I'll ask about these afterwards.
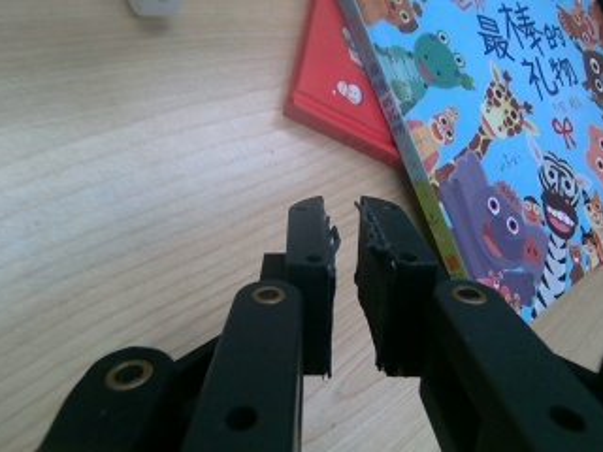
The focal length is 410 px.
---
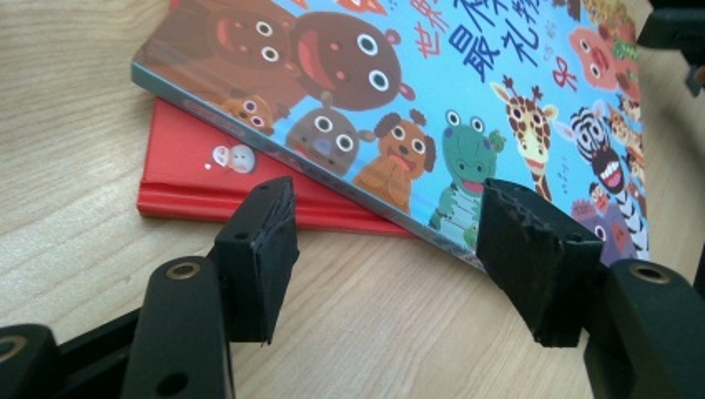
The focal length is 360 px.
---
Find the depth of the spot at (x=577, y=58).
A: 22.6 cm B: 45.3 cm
A: 22.6 cm
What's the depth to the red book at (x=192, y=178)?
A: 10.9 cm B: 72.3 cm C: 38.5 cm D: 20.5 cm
A: 10.9 cm
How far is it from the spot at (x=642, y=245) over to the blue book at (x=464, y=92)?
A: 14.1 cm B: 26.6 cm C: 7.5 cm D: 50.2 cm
A: 14.1 cm
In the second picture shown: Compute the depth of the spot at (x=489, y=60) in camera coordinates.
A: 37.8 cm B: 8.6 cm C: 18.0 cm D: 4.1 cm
C: 18.0 cm
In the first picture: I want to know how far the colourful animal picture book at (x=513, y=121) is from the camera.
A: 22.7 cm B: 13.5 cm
A: 22.7 cm
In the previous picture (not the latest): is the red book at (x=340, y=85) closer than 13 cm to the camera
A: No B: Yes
A: No
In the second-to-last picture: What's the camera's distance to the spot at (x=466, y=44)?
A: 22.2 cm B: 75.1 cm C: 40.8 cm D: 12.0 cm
A: 22.2 cm
